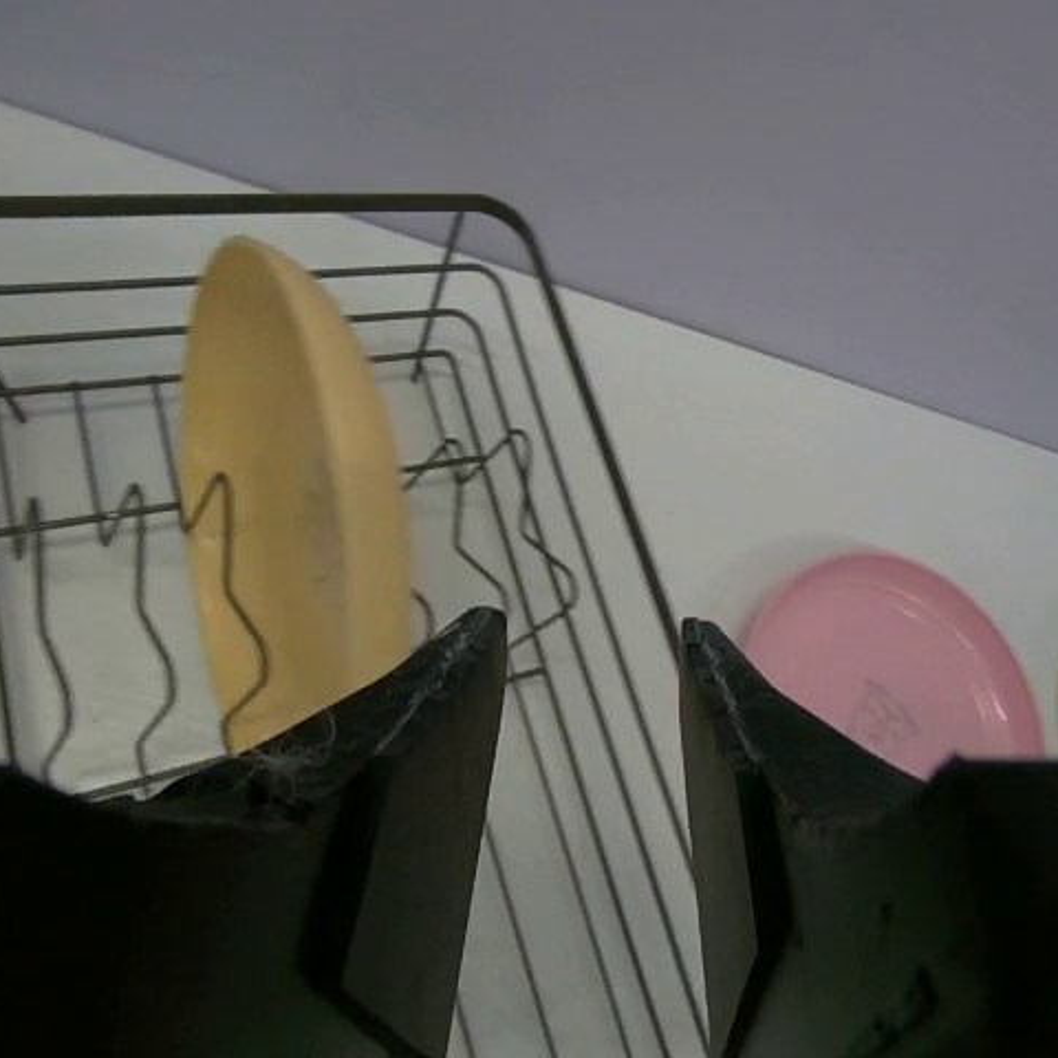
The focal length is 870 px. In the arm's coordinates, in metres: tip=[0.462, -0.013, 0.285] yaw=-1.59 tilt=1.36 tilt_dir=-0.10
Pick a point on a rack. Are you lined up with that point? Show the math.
Rack: pixel (65, 666)
Going straight down, the gripper lands at: (374, 827)
Gap right in the picture ≈ -0.130 m
Gap up in the picture ≈ 0.053 m
Picture right, in the arm's axes = (cos(yaw), sin(yaw)) = (cos(-1.59), sin(-1.59)) = (-0.019, -1.000)
Picture up, in the arm's axes = (-sin(yaw), cos(yaw)) = (1.000, -0.019)
Move = gap right × picture right + gap up × picture up = -0.130 × (-0.019, -1.000) + 0.053 × (1.000, -0.019) = (0.055, 0.129) m
Target = tip + move = (0.462, -0.013) + (0.055, 0.129) = (0.517, 0.116) m
Length of the move = √(0.055² + 0.129²) = 0.140 m
Lined up (within 0.02 m)? 0.140 ≥ 0.02, so no
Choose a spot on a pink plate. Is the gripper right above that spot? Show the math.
Pink plate: pixel (869, 640)
Going straight down, the gripper lands at: (374, 827)
Gap right in the picture ≈ 0.260 m
Gap up in the picture ≈ 0.118 m
Picture right, in the arm's axes = (cos(yaw), sin(yaw)) = (cos(-1.59), sin(-1.59)) = (-0.019, -1.000)
Picture up, in the arm's axes = (-sin(yaw), cos(yaw)) = (1.000, -0.019)
Move = gap right × picture right + gap up × picture up = 0.260 × (-0.019, -1.000) + 0.118 × (1.000, -0.019) = (0.113, -0.262) m
Target = tip + move = (0.462, -0.013) + (0.113, -0.262) = (0.575, -0.275) m
Length of the move = √(0.113² + (-0.262)²) = 0.285 m
Lined up (within 0.02 m)? 0.285 ≥ 0.02, so no
